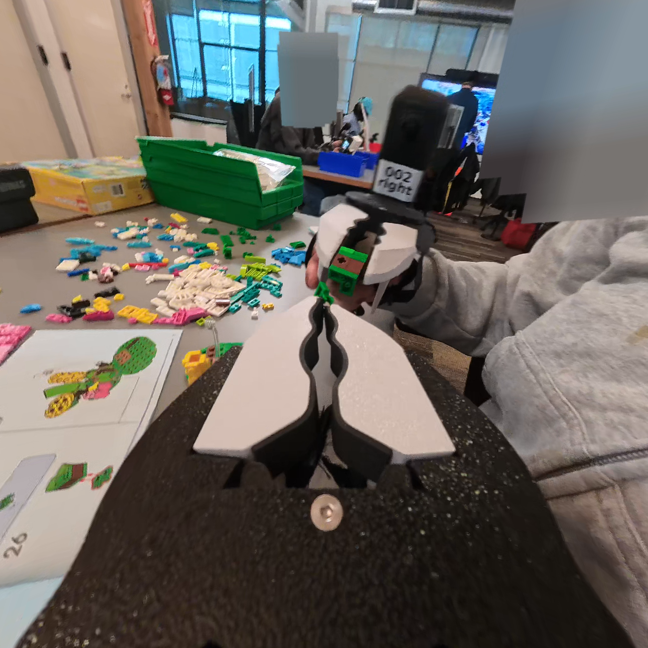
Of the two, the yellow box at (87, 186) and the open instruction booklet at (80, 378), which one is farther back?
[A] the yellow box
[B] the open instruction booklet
A

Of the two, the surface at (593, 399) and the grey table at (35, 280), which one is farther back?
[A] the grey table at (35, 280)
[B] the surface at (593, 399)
A

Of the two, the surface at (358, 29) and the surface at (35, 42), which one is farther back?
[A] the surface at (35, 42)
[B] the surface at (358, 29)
B

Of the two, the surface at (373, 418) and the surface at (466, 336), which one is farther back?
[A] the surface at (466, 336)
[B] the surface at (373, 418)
A

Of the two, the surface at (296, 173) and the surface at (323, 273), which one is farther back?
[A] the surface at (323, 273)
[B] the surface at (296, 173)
B

